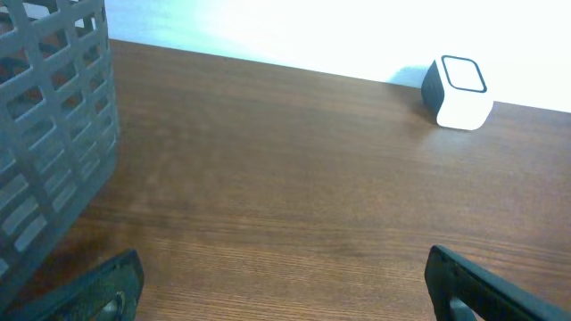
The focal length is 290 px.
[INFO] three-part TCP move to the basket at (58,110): Left 6.5 in, up 0.5 in and forward 5.2 in
